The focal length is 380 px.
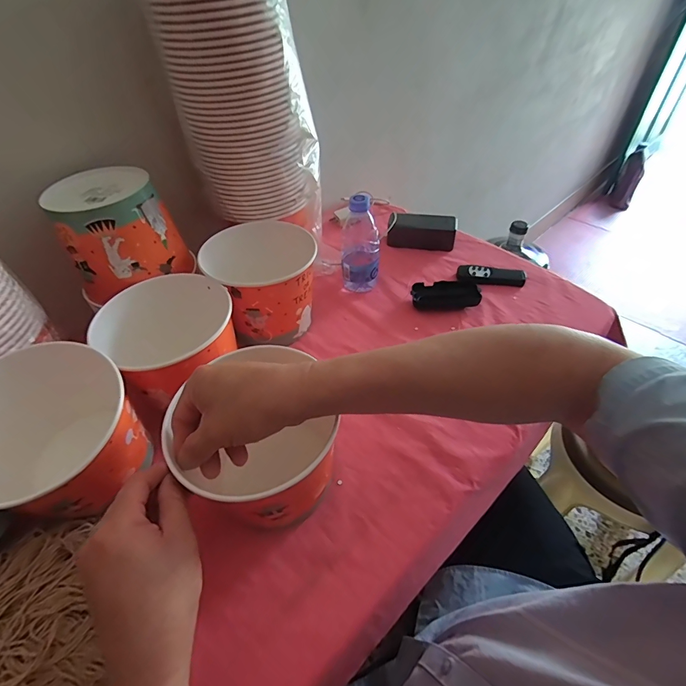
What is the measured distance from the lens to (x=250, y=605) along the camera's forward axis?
0.366 meters

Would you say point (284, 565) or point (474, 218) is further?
point (474, 218)

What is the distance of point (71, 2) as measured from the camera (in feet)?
1.502

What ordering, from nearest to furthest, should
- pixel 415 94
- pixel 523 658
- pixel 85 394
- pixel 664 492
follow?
pixel 664 492, pixel 523 658, pixel 85 394, pixel 415 94

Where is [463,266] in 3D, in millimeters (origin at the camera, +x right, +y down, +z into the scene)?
(215, -136, 682)

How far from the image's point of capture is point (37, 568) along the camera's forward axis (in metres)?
0.357

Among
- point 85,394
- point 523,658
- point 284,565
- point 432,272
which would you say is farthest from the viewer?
point 432,272

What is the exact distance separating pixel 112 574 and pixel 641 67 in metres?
2.482

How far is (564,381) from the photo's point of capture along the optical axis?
311 millimetres

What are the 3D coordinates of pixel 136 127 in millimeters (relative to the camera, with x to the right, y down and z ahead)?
(-290, -303, 540)

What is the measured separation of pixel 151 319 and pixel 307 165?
317 mm

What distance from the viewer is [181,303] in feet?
1.617

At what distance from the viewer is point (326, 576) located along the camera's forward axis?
383 millimetres

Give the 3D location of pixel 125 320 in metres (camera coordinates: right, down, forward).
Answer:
(-0.255, -0.026, 0.450)

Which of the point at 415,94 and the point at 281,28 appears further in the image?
the point at 415,94

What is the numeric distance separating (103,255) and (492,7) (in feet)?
3.427

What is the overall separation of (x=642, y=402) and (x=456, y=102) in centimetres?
119.8

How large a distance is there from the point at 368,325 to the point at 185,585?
426mm

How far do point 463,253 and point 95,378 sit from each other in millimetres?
635

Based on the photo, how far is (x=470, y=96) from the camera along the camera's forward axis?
1.158m

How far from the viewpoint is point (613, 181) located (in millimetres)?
2109

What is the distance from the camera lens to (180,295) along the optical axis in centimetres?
49.3

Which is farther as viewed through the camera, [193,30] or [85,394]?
[85,394]
